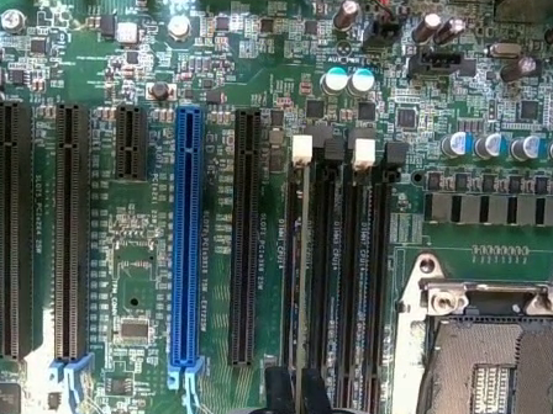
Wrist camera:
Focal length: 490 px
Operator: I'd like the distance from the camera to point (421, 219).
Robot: The distance between the lens and point (421, 219) is 18.2 centimetres.
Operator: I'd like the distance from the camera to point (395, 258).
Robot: The distance between the lens and point (395, 258) is 18.1 centimetres.
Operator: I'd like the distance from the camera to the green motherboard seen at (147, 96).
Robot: The distance between the lens and the green motherboard seen at (147, 96) is 17.5 centimetres.
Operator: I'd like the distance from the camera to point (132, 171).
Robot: The distance between the lens and point (132, 171) is 16.5 centimetres.
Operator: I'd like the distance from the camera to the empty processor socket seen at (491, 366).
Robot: The distance between the lens and the empty processor socket seen at (491, 366) is 18.2 centimetres.
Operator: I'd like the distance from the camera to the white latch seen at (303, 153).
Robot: The distance between the lens and the white latch seen at (303, 153) is 16.0 centimetres.
